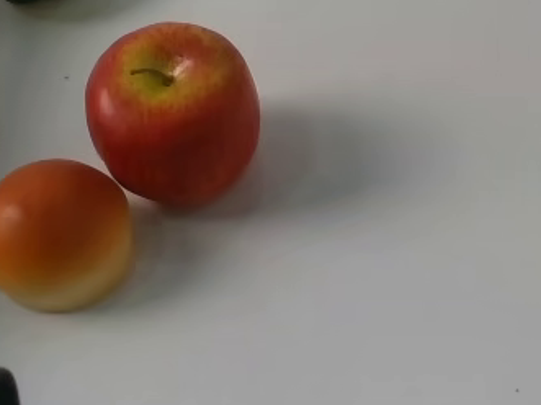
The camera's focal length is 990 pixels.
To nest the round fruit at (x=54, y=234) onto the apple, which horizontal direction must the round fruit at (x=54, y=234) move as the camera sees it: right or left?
right

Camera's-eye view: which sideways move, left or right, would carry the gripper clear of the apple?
right

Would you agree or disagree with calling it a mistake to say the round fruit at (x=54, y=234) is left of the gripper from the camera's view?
disagree

